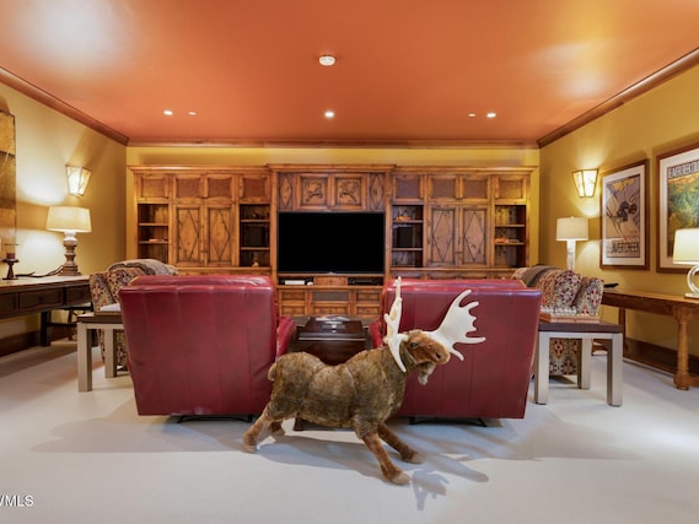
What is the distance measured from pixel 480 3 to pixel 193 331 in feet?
9.17

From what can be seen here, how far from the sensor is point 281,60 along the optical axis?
368 cm

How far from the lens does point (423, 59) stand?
3.66 metres

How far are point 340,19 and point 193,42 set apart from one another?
4.08 feet

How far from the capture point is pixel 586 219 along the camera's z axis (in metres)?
5.18

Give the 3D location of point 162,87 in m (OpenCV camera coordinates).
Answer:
(-1.94, -1.81, 4.27)

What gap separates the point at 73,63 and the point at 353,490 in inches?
166

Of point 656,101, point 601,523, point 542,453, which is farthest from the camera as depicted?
point 656,101

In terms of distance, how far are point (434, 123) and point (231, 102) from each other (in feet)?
8.49

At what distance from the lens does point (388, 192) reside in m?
5.94

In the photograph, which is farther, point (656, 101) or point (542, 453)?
point (656, 101)

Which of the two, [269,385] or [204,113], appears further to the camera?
[204,113]

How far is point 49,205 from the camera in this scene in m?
4.65

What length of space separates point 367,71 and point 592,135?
310 cm

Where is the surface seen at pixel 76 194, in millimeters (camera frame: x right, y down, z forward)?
(-3346, -828, 5021)

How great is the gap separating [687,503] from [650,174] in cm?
356

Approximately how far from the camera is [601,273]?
16.4 feet

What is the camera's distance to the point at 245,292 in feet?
6.78

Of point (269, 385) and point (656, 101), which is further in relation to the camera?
point (656, 101)

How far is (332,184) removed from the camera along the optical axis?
5956 mm

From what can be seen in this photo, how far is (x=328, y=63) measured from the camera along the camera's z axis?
3.69 metres

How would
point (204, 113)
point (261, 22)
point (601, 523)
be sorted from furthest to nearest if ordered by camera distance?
point (204, 113)
point (261, 22)
point (601, 523)

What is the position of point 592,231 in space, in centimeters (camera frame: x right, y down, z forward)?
(300, -38, 522)
